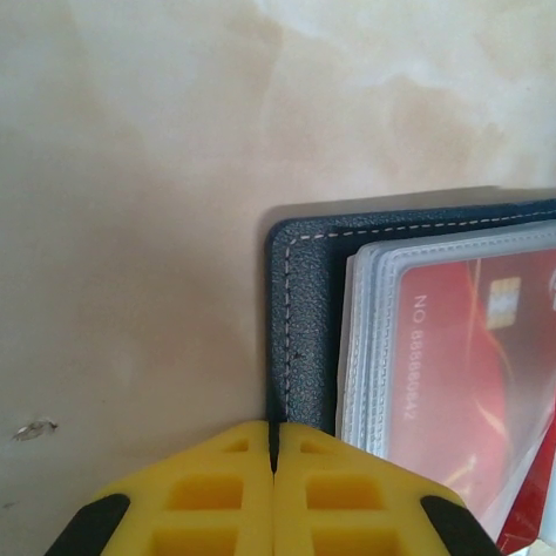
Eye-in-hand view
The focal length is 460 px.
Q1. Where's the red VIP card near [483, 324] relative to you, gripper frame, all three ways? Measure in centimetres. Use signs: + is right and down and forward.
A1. +4.3, -2.1, +1.3

